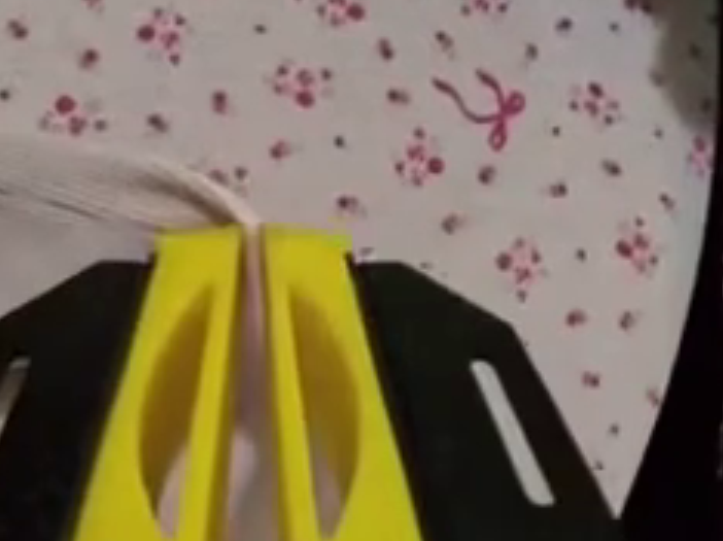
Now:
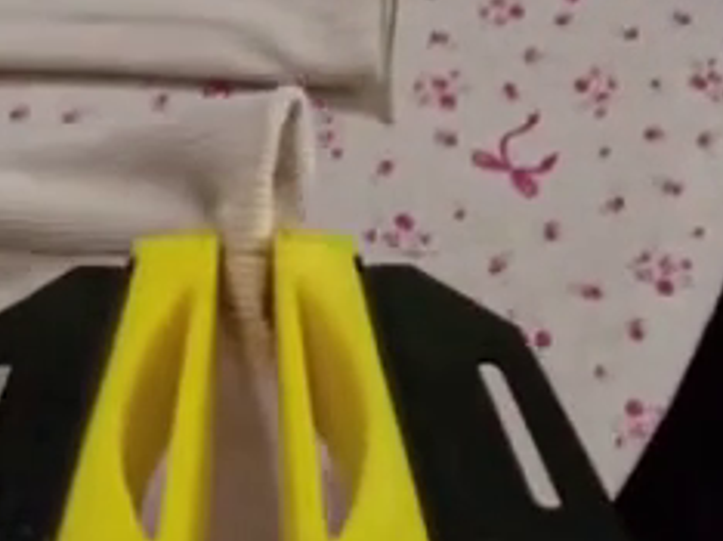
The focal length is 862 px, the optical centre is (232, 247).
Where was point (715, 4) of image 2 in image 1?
[646, 148]
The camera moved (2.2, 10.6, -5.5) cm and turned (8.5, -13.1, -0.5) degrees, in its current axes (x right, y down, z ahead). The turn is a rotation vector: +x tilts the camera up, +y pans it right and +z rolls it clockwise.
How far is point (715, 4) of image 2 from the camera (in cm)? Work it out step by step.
Match in image 1: (646, 148)
Lens distortion: too large to triangulate
Depth: about 31.8 cm
